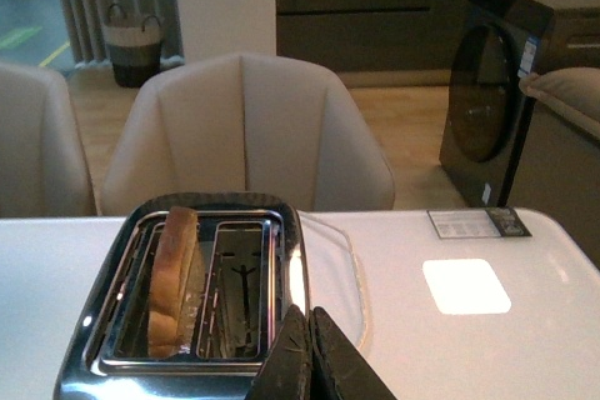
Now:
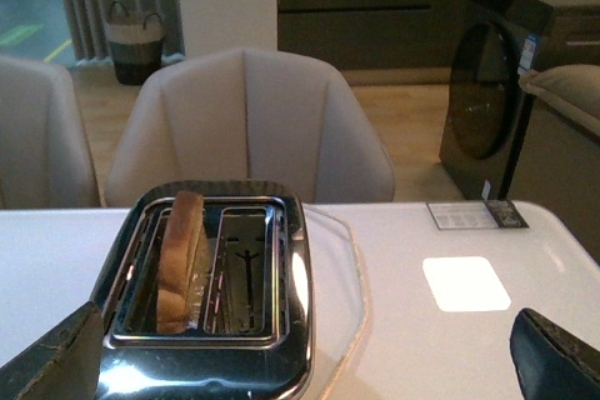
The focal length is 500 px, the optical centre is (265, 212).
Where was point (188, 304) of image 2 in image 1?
[180, 326]
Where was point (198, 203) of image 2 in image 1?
[191, 219]
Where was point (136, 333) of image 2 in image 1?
[127, 357]
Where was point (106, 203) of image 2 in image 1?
[102, 210]
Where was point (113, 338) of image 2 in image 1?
[102, 363]
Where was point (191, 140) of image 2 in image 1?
[188, 147]
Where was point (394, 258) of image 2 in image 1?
[394, 267]
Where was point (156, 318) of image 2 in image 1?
[148, 341]
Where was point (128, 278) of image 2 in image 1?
[119, 297]
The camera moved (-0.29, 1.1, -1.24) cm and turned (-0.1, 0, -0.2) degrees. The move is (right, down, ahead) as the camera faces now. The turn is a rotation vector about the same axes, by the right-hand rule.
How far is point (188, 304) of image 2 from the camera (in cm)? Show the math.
In image 1: (180, 326)
Lens distortion: small
With the camera's turn undone = (180, 326) rotated by (0.1, 0, 0.2) degrees = (180, 325)
Shift in y = 325 - 304 = 21 px
Pixels from centre = 325 - 212 = 113 px
Depth = (focal length * move down - pixels from centre * move ahead) / shift = (500 * 1.1 - 113 * (-1.24)) / 21 = (550 - (-140.12)) / 21 = 690.12 / 21 = 32.9 cm
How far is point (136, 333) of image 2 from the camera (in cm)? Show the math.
In image 1: (127, 357)
Lens distortion: small
With the camera's turn undone = (127, 357) rotated by (0.1, 0, 0.2) degrees = (127, 356)
Shift in y = 356 - 333 = 23 px
Pixels from centre = 356 - 212 = 144 px
Depth = (focal length * move down - pixels from centre * move ahead) / shift = (500 * 1.1 - 144 * (-1.24)) / 23 = (550 - (-178.56)) / 23 = 728.56 / 23 = 31.7 cm
